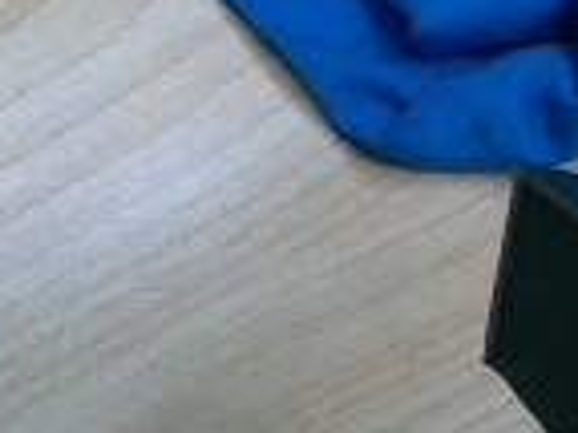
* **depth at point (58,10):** 17 centimeters.
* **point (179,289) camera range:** 15 centimeters.
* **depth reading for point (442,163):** 17 centimeters.
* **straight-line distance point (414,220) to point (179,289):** 5 centimeters.
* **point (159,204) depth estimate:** 16 centimeters.
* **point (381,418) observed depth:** 15 centimeters.
